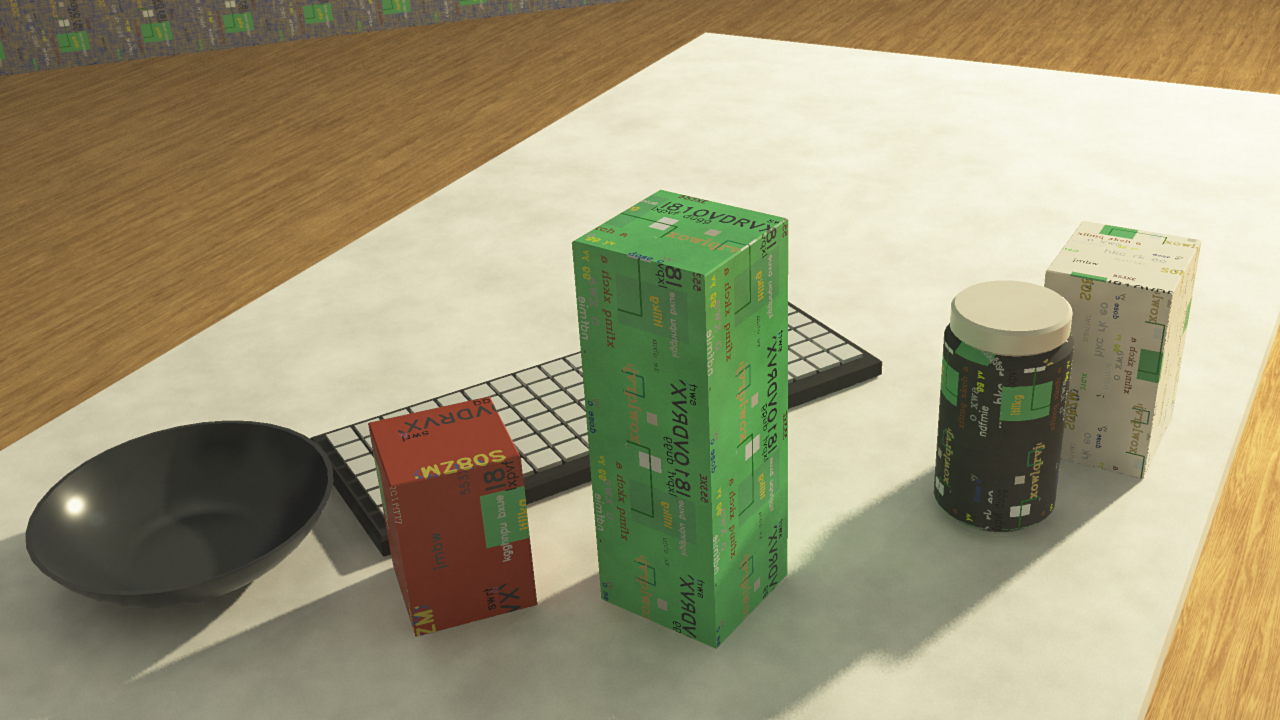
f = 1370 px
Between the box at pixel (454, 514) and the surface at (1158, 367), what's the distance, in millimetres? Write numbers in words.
four hundred one millimetres

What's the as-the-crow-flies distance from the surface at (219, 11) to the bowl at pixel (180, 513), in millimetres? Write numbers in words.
three thousand three hundred eighty-seven millimetres

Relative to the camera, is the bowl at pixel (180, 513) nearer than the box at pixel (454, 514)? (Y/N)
N

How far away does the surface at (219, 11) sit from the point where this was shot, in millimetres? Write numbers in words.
three thousand eight hundred ninety-seven millimetres

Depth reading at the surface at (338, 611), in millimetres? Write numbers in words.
seven hundred forty-two millimetres

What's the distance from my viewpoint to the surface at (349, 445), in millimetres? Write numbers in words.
eight hundred fifty-six millimetres

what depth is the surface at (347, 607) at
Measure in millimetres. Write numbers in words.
seven hundred forty-five millimetres

